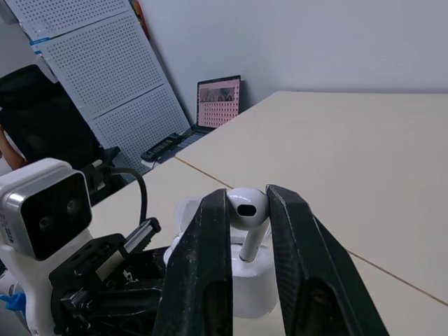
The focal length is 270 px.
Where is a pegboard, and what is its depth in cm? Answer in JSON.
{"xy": [98, 77], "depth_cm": 124.1}
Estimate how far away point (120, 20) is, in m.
1.230
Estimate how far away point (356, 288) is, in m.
0.059
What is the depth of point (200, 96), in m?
1.174
